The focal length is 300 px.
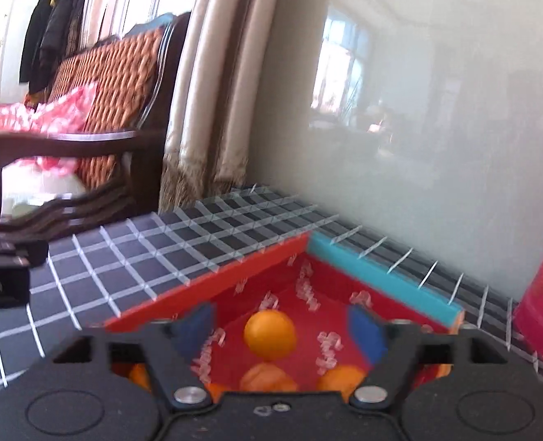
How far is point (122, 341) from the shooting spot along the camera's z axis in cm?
7.4

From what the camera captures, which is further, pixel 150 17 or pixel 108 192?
pixel 150 17

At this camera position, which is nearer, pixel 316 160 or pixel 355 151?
pixel 355 151

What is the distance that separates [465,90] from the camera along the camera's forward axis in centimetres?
37.7

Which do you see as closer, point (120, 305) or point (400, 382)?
point (400, 382)

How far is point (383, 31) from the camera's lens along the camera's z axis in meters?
0.440

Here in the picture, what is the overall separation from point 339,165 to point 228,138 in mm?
219

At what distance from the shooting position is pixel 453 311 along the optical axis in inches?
8.83

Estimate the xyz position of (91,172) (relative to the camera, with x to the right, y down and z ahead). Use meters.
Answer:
(-0.522, -0.143, 0.769)

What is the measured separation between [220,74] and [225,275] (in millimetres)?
447

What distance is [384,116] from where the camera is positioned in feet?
1.562

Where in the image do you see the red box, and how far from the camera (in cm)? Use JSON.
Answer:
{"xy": [216, 281], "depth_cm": 22.1}

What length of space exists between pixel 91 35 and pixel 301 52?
1477 mm

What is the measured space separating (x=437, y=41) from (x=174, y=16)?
690 millimetres

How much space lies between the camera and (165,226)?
388mm

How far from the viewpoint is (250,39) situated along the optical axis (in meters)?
0.511

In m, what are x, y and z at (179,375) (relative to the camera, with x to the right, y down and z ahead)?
(-0.022, 0.035, 0.062)

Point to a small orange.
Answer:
(270, 334)

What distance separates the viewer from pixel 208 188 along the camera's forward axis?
24.41 inches
